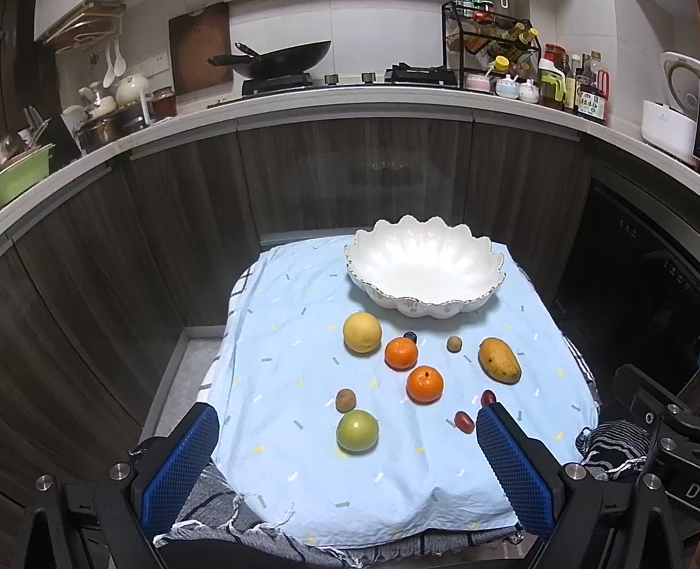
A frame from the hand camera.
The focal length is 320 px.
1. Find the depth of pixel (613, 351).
65.3 cm.
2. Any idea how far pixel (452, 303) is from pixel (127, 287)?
85.2 cm.
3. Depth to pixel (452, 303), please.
43.2 cm.
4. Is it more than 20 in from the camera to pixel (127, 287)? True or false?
True.
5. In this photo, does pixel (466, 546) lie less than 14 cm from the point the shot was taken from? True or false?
False.
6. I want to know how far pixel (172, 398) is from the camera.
91.1 cm.
